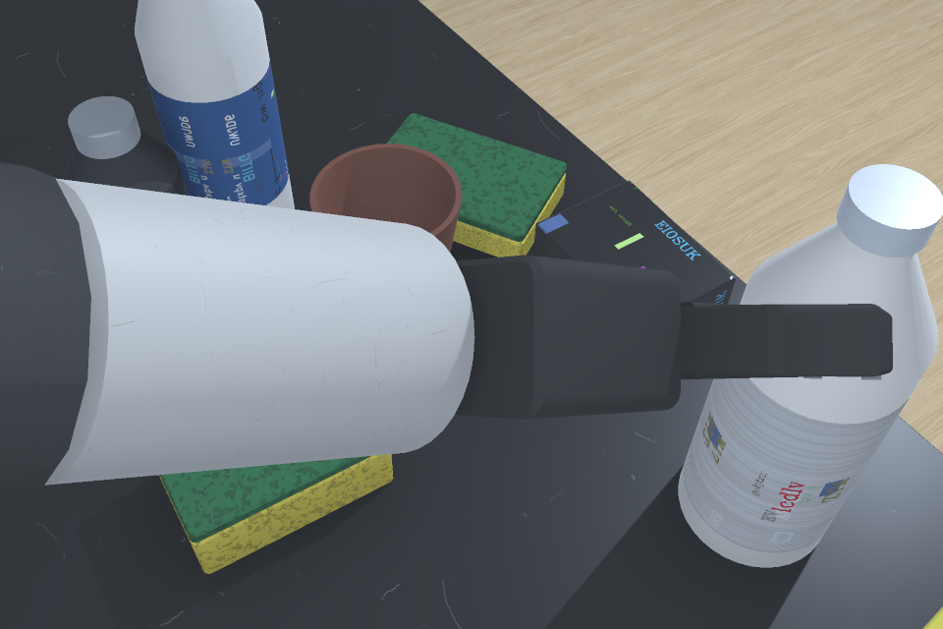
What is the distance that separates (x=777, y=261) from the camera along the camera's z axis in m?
0.364

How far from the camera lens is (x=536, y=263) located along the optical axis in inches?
7.06

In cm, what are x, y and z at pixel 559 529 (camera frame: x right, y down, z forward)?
(4.1, 9.9, 46.0)

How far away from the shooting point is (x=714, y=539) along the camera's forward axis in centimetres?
44.9

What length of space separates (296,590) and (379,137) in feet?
0.998

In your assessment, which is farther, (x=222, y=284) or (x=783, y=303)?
(x=783, y=303)

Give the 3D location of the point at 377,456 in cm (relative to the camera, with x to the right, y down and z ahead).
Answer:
(-4.2, 6.4, 45.0)

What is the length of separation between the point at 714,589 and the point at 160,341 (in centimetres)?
35.9

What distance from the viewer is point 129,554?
0.449 meters

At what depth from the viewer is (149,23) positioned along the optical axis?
45.1cm

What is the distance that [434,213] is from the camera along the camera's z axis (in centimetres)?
52.6

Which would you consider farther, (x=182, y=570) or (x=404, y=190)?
(x=404, y=190)

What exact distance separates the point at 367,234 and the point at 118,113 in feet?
1.090

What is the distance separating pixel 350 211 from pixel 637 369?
349 millimetres

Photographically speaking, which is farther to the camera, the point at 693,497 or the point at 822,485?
the point at 693,497

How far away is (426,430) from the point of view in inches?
7.33

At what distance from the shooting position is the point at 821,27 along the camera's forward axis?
183.7 centimetres
